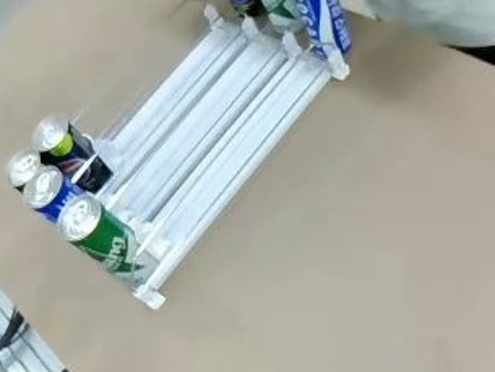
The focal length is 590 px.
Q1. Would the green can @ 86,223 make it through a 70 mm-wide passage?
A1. Yes

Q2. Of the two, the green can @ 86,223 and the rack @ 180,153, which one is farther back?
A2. That's the rack.

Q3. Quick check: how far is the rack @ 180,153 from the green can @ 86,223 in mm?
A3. That's roughly 214 mm.

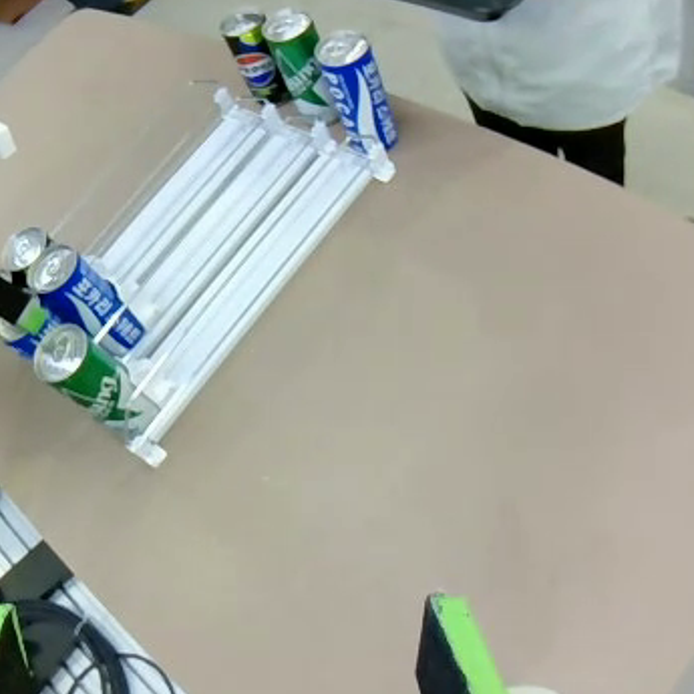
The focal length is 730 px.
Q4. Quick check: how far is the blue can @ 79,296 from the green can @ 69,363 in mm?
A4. That's roughly 87 mm.

